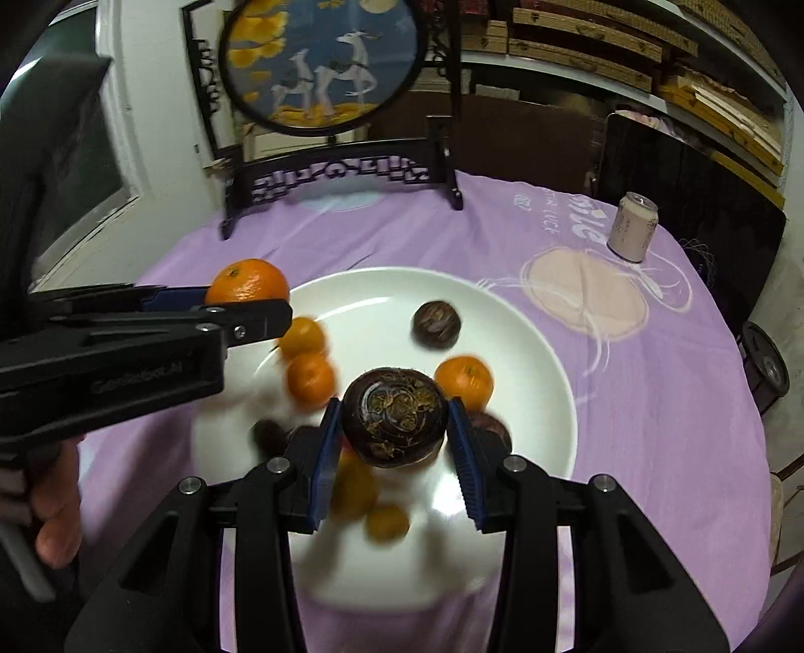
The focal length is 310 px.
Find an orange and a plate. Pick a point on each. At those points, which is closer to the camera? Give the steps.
Orange: pixel (465, 377), depth ~ 18.7 cm
Plate: pixel (367, 309), depth ~ 27.2 cm
Compare the depths: 18.7 < 27.2
Answer: orange
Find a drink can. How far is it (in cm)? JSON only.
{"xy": [637, 214], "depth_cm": 30.2}
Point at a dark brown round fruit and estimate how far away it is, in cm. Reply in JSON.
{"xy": [395, 413], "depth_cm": 10.8}
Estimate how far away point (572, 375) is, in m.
0.228
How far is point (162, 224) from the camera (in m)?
0.990
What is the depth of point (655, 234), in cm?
39.9
